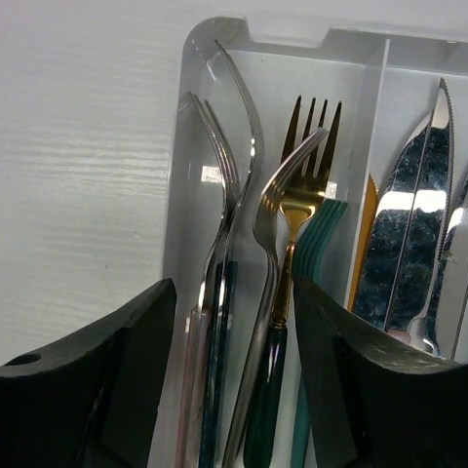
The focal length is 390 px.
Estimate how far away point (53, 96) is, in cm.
18.5
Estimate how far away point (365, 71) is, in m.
0.17
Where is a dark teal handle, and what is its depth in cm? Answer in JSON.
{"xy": [263, 407], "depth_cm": 19.2}
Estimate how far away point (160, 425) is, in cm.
19.9
